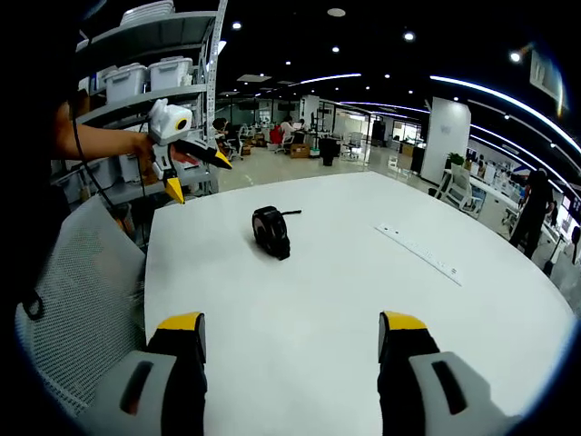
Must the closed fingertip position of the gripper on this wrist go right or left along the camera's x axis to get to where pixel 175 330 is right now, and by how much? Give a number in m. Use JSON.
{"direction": "left", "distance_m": 0.071}

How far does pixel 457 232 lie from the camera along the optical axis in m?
0.501

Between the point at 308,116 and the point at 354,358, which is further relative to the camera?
the point at 308,116

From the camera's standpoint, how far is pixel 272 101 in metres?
5.246

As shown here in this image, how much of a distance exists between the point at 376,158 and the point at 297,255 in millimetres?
5481

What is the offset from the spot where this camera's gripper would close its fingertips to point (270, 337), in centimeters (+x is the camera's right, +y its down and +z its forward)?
(-3.7, 9.3, 10.3)

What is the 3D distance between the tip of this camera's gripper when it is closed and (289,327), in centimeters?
14.8

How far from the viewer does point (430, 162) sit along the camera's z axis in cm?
406.6

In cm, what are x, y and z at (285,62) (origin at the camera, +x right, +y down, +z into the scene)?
(-21.4, -385.2, 335.7)

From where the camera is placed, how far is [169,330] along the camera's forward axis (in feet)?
0.259

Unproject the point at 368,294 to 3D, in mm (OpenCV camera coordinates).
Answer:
(128, 123, 301)

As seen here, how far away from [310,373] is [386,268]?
0.263 metres

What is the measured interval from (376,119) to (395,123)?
2.150ft

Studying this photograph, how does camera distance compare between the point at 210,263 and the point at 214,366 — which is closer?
the point at 214,366

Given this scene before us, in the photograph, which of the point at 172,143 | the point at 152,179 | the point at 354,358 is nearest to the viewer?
the point at 354,358

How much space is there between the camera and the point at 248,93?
197.28 inches

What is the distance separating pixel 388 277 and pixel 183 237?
469mm

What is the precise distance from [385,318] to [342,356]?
15.6cm

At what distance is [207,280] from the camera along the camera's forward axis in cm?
31.0

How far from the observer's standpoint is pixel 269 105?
534.1cm

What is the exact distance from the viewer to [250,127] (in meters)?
5.328

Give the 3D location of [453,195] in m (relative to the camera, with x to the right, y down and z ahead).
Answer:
(2.279, -0.409, 2.034)

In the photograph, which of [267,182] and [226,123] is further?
[226,123]

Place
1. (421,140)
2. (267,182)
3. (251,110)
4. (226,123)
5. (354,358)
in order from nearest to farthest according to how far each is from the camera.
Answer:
(354,358), (267,182), (226,123), (421,140), (251,110)

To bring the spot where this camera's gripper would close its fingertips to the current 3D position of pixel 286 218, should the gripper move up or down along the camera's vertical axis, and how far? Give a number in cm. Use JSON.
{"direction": "up", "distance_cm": 7.7}

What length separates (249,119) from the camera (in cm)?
536.7

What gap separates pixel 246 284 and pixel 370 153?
5.775 metres
